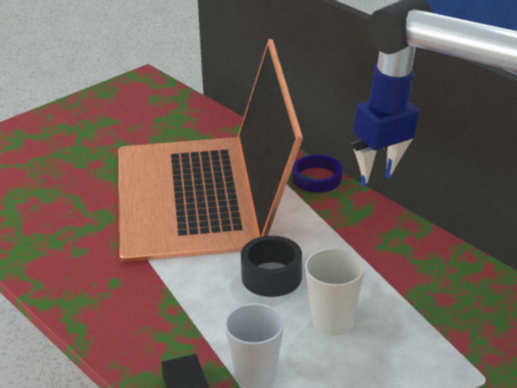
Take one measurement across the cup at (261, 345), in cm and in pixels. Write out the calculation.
Real span ≈ 7.0 cm
Endpoints: (229, 345), (279, 345)
Span in pixels = 279 − 229 = 50 px
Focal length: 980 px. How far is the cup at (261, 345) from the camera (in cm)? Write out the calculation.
Depth = focal length × real span ÷ span in pixels = 980 × 7.0 ÷ 50 = 137.2 cm
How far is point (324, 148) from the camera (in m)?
2.136
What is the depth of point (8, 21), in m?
3.960
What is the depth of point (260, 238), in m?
1.609
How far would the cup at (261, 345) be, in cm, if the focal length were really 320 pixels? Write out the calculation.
Depth = focal length × real span ÷ span in pixels = 320 × 7.0 ÷ 50 = 44.8 cm
